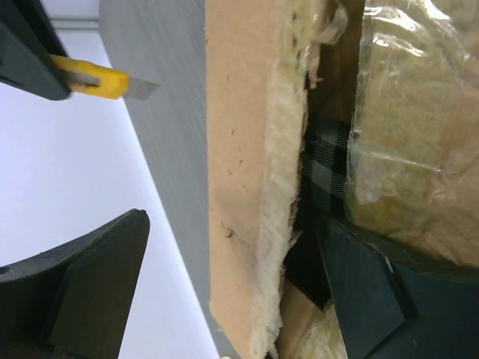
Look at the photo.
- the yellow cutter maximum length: 55 mm
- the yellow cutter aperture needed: 19 mm
